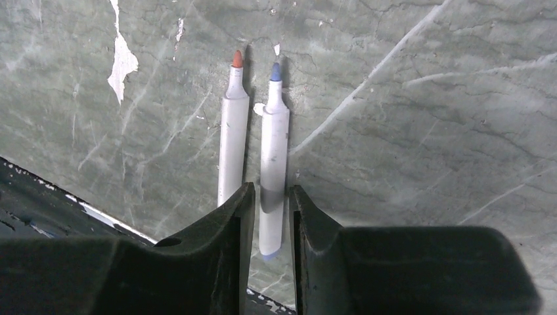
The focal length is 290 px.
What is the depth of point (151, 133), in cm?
16.7
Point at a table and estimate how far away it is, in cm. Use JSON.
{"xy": [407, 131], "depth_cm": 11.9}
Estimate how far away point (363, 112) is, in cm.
12.2
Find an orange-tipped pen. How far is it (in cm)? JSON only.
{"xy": [232, 131], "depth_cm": 14.0}
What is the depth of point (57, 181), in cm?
22.5
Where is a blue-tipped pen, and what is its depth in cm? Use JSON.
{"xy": [274, 138], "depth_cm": 13.5}
